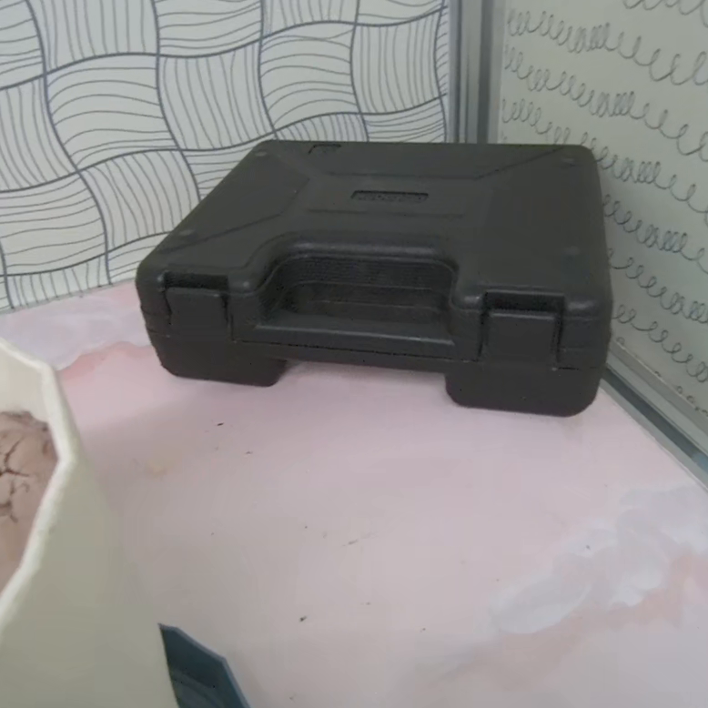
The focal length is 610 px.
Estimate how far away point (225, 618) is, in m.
0.231
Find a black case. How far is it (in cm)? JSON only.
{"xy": [377, 253], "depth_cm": 30.6}
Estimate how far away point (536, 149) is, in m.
0.387
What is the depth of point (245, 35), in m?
0.409
